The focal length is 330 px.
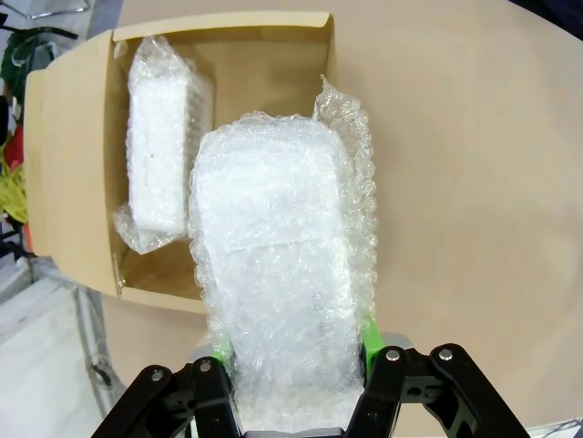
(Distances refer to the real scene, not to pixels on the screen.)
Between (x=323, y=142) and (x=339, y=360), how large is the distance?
0.248 feet

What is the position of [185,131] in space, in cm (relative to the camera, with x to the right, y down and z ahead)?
(-8.8, -7.4, 24.9)

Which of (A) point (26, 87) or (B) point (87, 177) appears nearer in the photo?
(B) point (87, 177)

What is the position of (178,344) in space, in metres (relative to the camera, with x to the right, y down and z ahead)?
(-0.151, 0.155, 0.392)

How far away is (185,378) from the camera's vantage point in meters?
0.099

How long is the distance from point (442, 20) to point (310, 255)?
0.310 metres

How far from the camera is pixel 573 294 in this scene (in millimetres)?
333

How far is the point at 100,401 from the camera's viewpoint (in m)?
1.558

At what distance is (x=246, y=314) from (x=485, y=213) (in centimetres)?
31.0

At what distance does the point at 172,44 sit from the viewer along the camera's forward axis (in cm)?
27.3

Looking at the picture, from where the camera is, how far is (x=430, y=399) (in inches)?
3.84

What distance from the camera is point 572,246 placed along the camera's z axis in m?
0.318

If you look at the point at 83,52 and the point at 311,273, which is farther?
the point at 83,52

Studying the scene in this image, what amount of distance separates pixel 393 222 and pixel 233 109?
197 mm

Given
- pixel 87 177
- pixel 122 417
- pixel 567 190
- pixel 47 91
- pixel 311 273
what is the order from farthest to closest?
pixel 567 190
pixel 47 91
pixel 87 177
pixel 311 273
pixel 122 417

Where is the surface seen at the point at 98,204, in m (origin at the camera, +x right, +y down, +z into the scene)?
(-0.172, -0.017, 0.256)

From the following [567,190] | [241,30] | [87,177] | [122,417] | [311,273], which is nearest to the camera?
[122,417]

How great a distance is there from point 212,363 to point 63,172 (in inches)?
11.23

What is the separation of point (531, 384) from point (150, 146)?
591 millimetres

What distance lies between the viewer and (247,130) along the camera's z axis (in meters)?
0.108

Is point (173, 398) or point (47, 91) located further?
point (47, 91)

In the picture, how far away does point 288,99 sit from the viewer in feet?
0.994

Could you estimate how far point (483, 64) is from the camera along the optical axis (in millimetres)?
277
